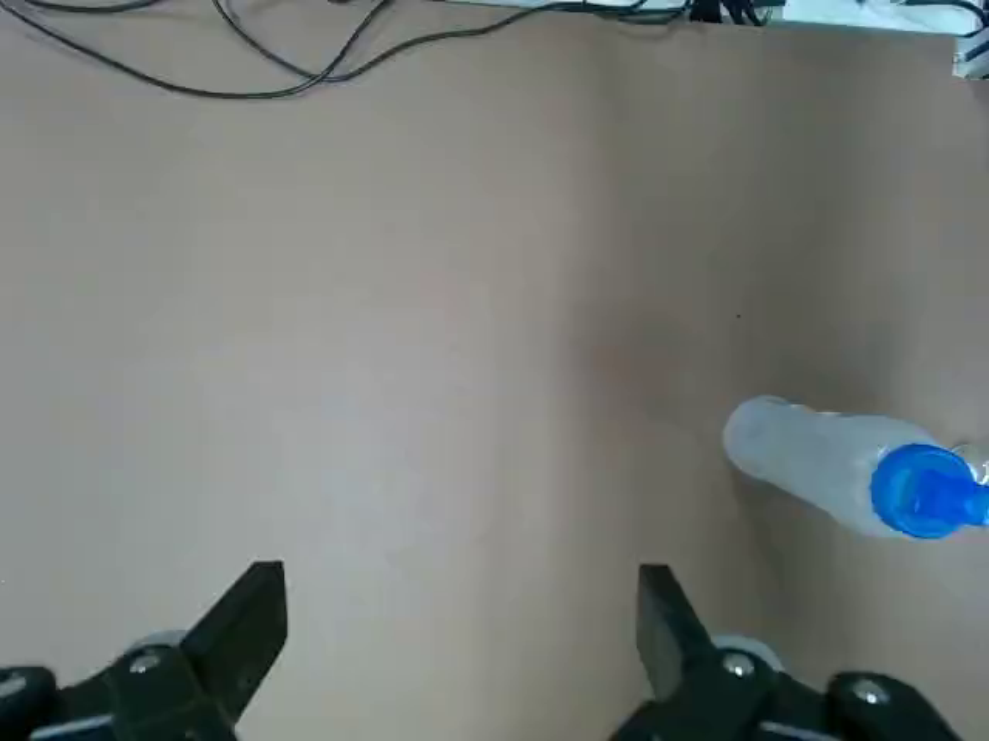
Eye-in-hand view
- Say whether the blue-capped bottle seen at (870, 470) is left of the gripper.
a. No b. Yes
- a
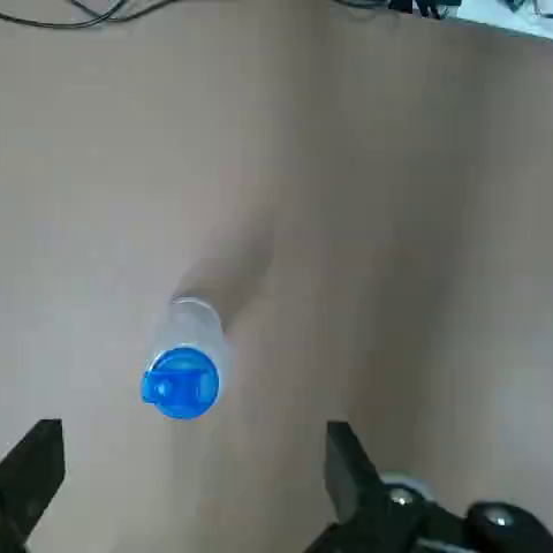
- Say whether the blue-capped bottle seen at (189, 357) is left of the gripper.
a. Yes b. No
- a
